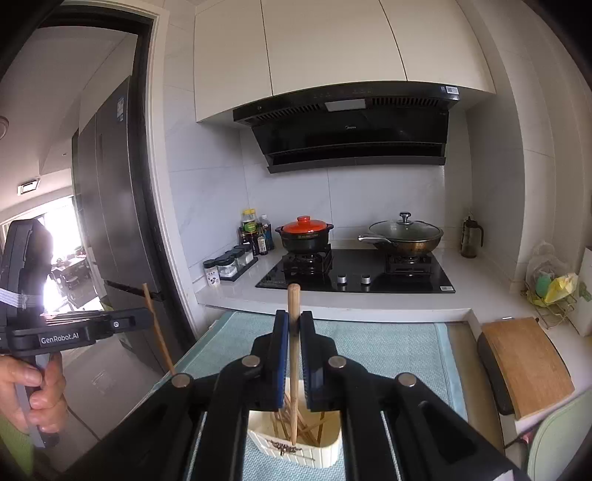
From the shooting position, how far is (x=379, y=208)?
1.104 meters

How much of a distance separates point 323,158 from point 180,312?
3.168 feet

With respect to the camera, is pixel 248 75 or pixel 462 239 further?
pixel 462 239

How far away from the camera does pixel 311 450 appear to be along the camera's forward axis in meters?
0.242

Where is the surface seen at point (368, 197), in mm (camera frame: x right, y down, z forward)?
(393, -303, 1103)

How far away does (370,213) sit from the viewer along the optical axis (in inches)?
44.47

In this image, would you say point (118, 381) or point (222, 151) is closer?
point (222, 151)

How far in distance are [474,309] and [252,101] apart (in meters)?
1.087

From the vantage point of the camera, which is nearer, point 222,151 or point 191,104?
point 191,104

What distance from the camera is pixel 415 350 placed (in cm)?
52.5

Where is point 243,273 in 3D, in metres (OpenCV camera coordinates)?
(-0.228, 0.082, 1.043)

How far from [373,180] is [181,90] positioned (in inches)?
40.28

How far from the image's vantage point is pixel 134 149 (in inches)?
26.47

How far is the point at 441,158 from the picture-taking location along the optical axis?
81.7cm

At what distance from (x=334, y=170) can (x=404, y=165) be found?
368mm

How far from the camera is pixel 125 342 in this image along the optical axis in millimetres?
1560

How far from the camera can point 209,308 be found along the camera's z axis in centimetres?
92.8
